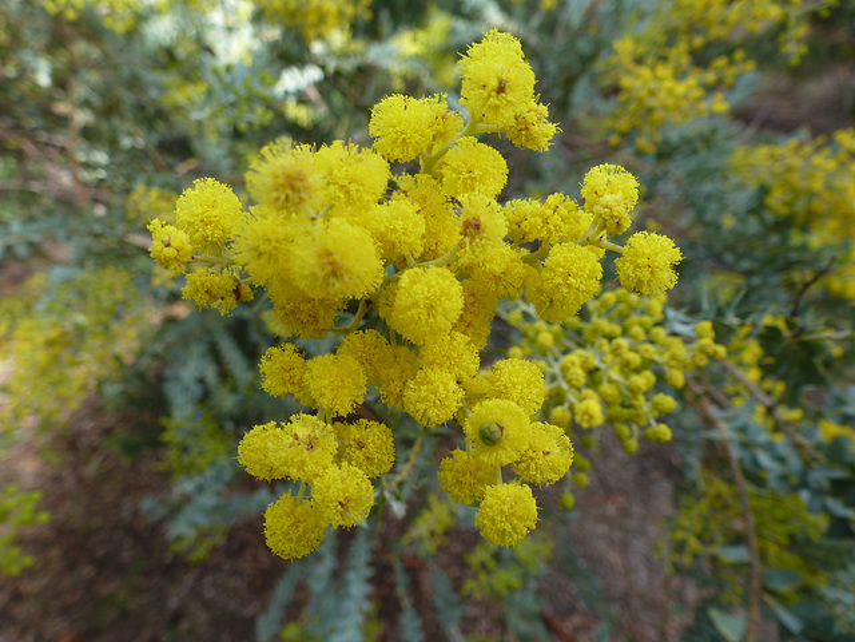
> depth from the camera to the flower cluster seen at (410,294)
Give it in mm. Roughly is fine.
54
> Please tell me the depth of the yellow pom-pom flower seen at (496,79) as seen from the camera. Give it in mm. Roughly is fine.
56
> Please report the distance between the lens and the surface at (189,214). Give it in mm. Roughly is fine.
57
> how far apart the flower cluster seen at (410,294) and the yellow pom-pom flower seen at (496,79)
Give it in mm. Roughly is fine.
26
